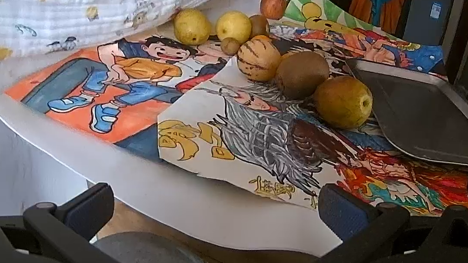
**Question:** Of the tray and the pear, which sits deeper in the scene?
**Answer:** The tray.

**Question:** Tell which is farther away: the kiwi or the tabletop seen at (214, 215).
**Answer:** The kiwi.

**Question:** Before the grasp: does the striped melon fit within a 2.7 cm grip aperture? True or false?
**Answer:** False.

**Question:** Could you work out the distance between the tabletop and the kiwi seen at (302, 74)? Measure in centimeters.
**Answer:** 20.2 cm.

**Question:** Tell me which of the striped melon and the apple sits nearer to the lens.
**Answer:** The striped melon.

